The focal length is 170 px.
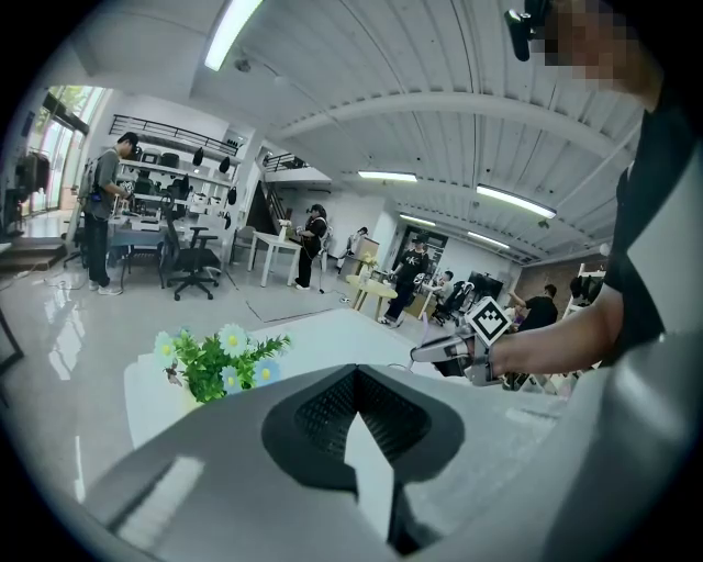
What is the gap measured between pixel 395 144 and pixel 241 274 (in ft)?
11.013

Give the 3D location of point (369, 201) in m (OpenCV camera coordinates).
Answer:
(0.451, -2.305, 4.400)

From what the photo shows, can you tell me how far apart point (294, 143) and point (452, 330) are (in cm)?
541.5

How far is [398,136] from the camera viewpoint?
1969 mm

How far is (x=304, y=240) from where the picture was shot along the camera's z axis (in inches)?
105.60

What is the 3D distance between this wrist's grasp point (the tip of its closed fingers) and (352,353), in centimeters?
40.8

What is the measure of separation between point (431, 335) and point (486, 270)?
3096 mm

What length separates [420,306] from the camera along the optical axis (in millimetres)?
3432

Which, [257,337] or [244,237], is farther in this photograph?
[244,237]

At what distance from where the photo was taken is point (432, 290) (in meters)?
3.314

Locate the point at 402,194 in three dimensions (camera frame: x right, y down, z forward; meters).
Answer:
(1.315, -2.373, 4.068)

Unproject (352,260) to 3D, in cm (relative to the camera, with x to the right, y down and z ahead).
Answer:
(-4.1, -56.4, 420.1)

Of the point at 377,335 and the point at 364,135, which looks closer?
the point at 377,335

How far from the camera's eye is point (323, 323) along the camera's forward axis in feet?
1.984

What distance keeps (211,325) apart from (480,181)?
13.634ft

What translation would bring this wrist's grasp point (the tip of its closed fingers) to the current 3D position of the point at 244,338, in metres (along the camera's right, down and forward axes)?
(-0.137, 0.013, 0.060)

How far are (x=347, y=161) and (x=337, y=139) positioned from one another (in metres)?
0.818

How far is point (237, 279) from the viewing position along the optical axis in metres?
2.306

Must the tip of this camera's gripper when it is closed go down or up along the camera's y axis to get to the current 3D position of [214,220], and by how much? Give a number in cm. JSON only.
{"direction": "up", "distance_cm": 98.2}

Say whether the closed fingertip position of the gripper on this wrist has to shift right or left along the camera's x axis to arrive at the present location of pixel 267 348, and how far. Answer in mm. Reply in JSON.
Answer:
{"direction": "left", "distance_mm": 132}

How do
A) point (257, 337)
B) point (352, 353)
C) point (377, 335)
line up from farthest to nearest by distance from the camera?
point (377, 335)
point (352, 353)
point (257, 337)

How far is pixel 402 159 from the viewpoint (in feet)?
8.449

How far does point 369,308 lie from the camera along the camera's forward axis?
9.629 feet

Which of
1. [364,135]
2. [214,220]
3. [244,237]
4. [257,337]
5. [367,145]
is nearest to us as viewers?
[257,337]

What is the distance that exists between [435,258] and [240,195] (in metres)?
5.016

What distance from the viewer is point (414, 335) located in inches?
101.63

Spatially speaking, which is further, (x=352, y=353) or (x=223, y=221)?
(x=223, y=221)
